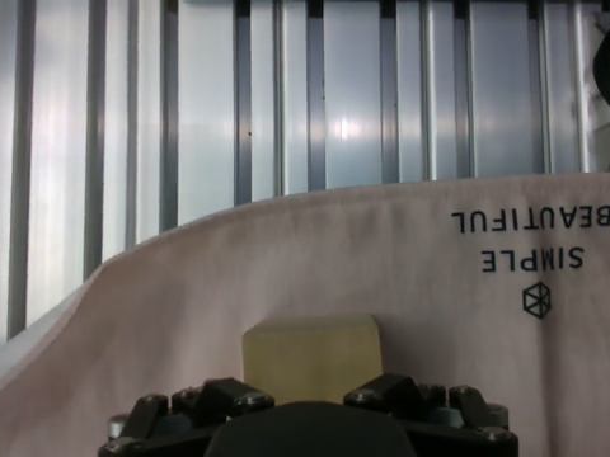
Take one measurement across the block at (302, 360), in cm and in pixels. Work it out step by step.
Physical size ≈ 5.7 cm
Endpoints: (244, 365), (380, 355)
Size in the image = √((380 - 244)² + (365 - 355)²) = 136 px
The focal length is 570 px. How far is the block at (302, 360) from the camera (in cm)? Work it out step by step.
Depth = focal length · physical size / size in the image = 570 · 5.7 / 136 = 23.9 cm
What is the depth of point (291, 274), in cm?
29.9
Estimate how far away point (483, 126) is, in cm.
30.9
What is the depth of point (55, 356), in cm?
29.6
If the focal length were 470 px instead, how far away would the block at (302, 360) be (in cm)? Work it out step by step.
Depth = focal length · physical size / size in the image = 470 · 5.7 / 136 = 19.7 cm
